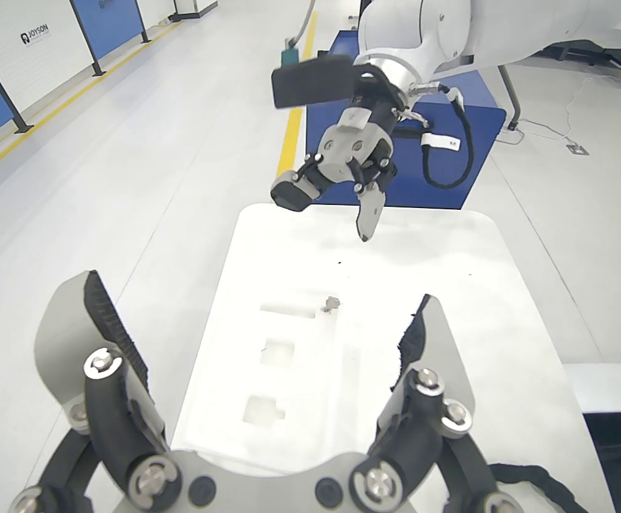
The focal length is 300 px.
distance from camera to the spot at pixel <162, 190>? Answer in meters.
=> 1.796 meters
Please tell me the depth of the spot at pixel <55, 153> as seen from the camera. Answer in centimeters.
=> 212.4 centimeters
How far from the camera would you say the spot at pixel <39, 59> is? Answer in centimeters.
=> 252.1 centimeters
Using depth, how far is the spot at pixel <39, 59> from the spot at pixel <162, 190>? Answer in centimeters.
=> 236.9 centimeters
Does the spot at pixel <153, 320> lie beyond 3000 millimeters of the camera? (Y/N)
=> N
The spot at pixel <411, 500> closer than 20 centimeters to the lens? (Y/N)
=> N
